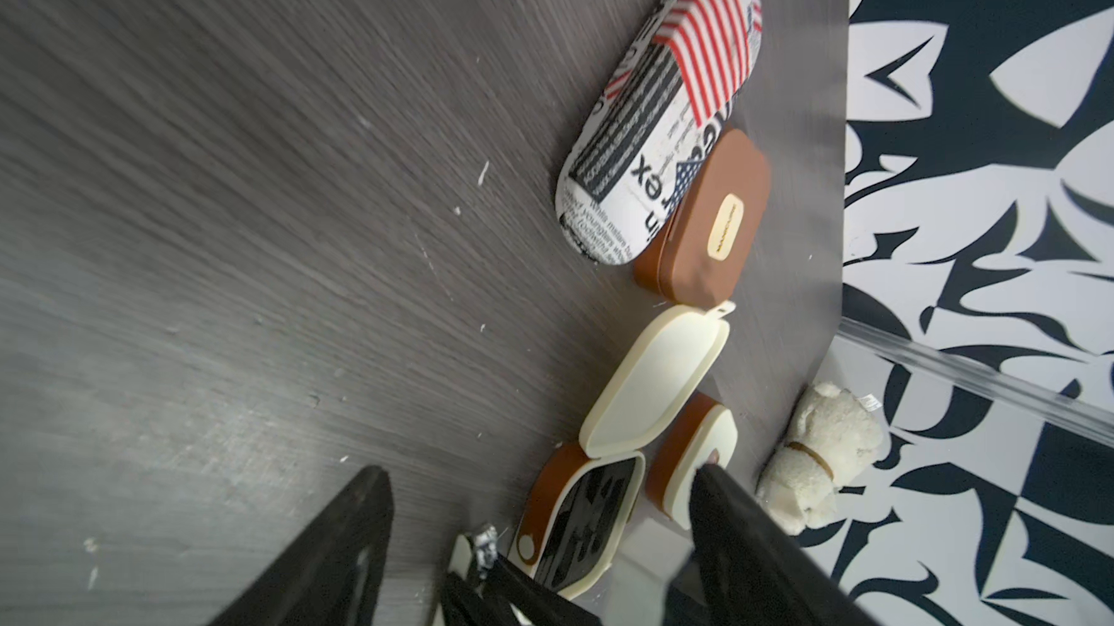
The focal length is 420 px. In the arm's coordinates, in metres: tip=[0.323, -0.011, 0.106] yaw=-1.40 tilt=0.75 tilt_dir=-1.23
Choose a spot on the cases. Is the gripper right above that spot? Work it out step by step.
Cases: at (713, 215)
Going straight down, the gripper lands at: (366, 332)
Error right in the picture: about 0.208 m
Error up in the picture: about 0.008 m
Picture right, in the arm's axes = (cos(yaw), sin(yaw)) = (cos(-1.40), sin(-1.40)) = (0.170, -0.985)
Picture up, in the arm's axes = (-sin(yaw), cos(yaw)) = (0.985, 0.170)
Move = error right * picture right + error up * picture up = 0.208 * (0.170, -0.985) + 0.008 * (0.985, 0.170) = (0.043, -0.204) m
Target = tip + move = (0.323, -0.011) + (0.043, -0.204) = (0.366, -0.215) m
Length of the move = sqrt(0.043^2 + (-0.204)^2) = 0.208 m
Lined up (within 0.02 m)? 0.208 >= 0.02, so no
